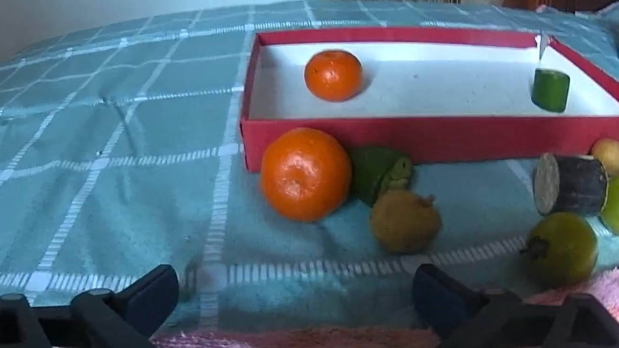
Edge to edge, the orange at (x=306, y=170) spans 4.1cm.
